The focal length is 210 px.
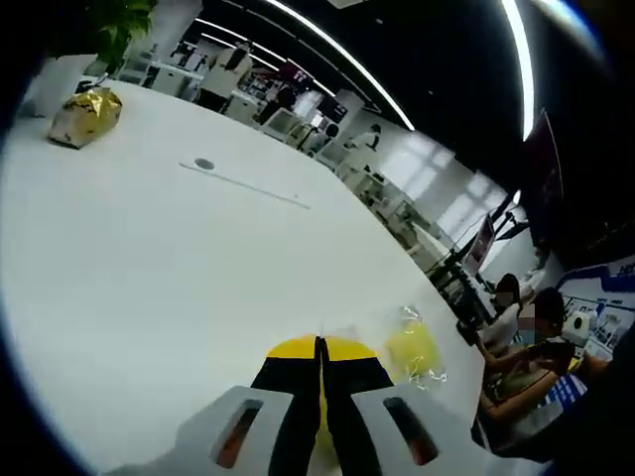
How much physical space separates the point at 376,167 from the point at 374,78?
2.510 m

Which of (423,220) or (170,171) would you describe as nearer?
(170,171)

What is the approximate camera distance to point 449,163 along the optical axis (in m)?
4.129

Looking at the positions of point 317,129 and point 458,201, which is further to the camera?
point 458,201

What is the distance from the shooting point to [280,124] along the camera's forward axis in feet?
7.406

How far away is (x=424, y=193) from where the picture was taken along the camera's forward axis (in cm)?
447.3

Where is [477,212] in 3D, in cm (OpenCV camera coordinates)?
(337.2, -55.0, 360.2)

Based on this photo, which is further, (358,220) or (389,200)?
(389,200)

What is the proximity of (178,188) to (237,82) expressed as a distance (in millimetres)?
2399

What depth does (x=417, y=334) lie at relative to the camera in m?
0.240

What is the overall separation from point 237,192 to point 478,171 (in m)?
5.205

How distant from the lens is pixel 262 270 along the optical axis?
8.92 inches

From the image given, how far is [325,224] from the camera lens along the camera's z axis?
450 mm

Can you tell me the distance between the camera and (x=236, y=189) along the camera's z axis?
325 millimetres

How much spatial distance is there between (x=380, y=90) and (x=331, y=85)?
260.8 centimetres

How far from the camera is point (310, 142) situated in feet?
11.056

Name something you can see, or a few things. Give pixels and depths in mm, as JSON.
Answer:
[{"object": "bare yellow silicone block", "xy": [295, 348], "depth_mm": 86}, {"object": "white table", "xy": [149, 268], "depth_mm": 131}]

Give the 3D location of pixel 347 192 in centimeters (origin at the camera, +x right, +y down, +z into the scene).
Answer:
(11.2, -19.4, 88.4)
